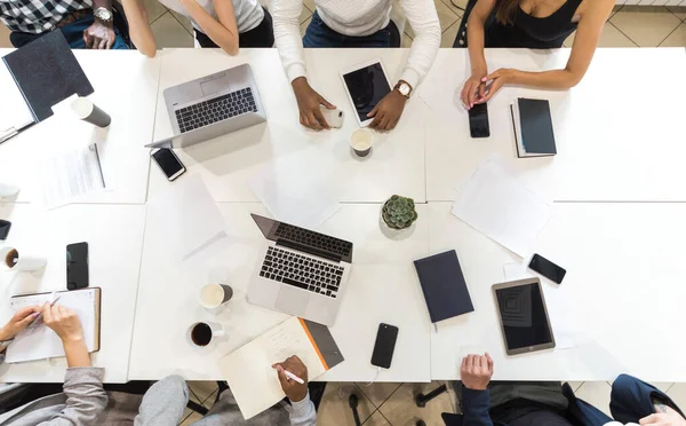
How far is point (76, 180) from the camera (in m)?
1.654
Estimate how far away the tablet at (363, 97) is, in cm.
171.6
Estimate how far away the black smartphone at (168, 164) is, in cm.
164.4
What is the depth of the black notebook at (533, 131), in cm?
164.6
